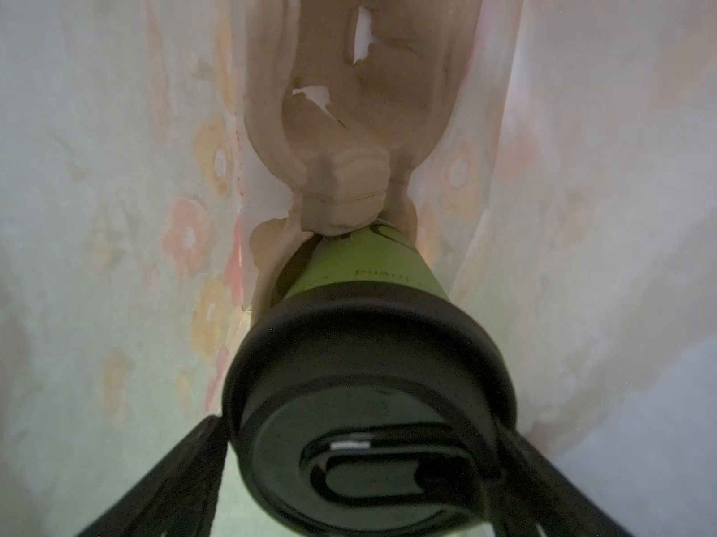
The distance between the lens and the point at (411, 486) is 8.3 centimeters.
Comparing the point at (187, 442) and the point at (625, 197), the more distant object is the point at (625, 197).
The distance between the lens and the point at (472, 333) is 8.1 centimeters.
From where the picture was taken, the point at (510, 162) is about 17.9 centimeters away.
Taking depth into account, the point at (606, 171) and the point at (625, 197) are 2.4 centimeters apart.
